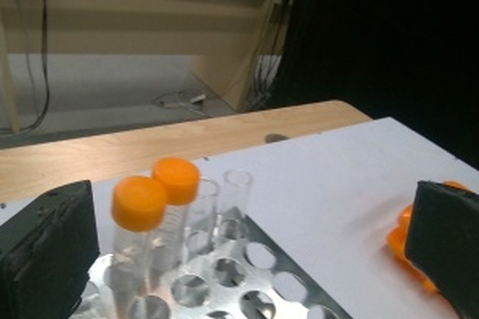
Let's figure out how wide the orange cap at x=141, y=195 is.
2.0 cm
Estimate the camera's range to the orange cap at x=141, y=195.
12.9 cm
